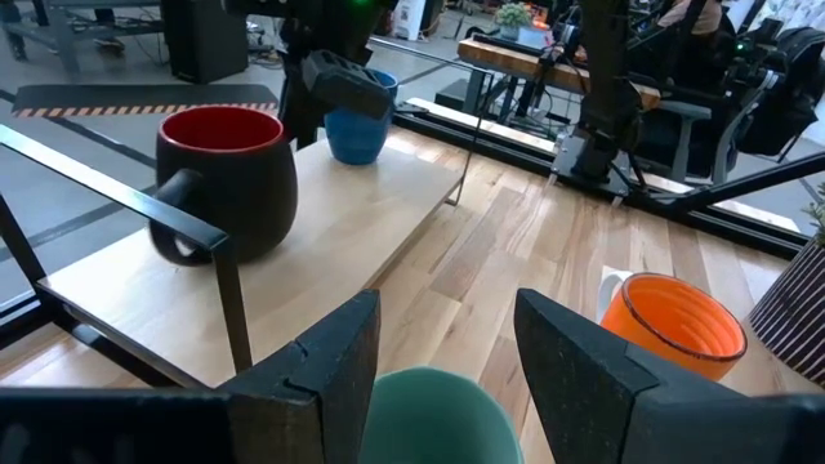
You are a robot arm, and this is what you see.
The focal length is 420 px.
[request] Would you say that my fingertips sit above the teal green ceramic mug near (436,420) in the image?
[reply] Yes.
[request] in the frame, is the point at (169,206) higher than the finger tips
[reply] Yes.
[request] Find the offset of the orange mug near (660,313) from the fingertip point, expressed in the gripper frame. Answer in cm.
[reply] About 19.0 cm right, 12.1 cm down and 20.2 cm forward.
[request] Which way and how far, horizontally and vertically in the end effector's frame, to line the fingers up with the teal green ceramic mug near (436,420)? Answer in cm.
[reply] The alignment correction needed for the teal green ceramic mug near (436,420) in the gripper's frame is 0.2 cm right and 12.6 cm down.
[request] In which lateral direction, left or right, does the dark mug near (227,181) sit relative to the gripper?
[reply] That's left.
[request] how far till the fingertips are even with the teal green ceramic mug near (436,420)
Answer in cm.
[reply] The teal green ceramic mug near (436,420) is 9.2 cm ahead.
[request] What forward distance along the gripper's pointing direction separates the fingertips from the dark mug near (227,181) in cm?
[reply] The dark mug near (227,181): 18.1 cm.
